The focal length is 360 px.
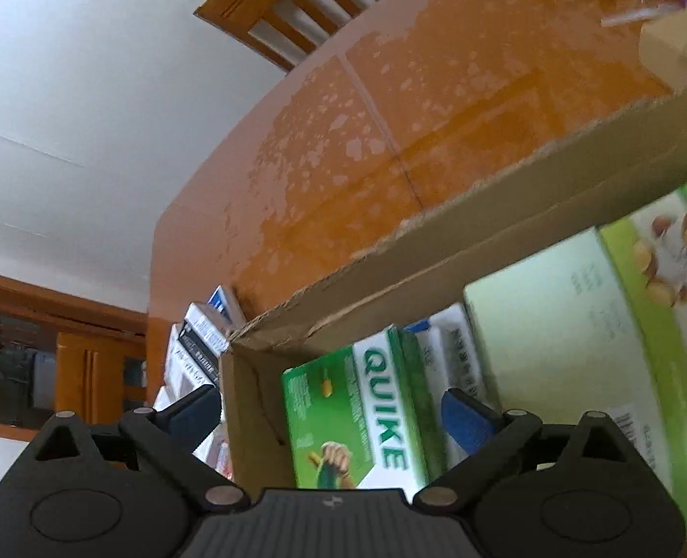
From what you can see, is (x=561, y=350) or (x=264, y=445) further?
(x=264, y=445)

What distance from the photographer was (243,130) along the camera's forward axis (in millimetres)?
510

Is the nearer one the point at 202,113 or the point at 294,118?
the point at 294,118

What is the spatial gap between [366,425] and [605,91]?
275mm

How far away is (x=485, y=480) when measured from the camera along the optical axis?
0.059 meters

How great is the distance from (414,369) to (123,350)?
0.704m

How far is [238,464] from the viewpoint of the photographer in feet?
0.531

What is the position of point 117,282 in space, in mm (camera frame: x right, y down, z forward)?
(-1250, -1, 1734)

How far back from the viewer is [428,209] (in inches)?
10.28

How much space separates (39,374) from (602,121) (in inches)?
122.16

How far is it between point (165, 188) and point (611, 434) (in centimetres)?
150.3

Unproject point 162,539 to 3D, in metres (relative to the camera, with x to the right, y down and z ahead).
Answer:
(-0.027, 0.039, 0.039)

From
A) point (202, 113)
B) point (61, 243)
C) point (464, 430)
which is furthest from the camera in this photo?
point (61, 243)

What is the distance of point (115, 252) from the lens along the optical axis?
153.3cm

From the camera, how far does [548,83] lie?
219 millimetres

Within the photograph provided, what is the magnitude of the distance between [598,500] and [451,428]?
72mm

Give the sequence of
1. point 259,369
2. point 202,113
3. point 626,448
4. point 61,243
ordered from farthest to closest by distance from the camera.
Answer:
point 61,243, point 202,113, point 259,369, point 626,448

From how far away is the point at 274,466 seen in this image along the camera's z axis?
17.4 cm

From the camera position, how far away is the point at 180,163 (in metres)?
1.208

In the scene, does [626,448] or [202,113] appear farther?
[202,113]

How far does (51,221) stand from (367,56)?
5.101 ft

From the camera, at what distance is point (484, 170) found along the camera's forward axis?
0.239 meters

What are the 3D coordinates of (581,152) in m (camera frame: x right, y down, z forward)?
(0.084, -0.046, 0.103)
